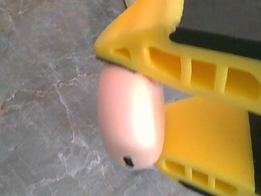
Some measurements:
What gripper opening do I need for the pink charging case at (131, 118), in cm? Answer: My estimate is 2.4 cm.
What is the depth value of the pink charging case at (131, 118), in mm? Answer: I'd estimate 107 mm.
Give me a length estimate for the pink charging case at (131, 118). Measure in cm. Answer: 3.5 cm end to end.
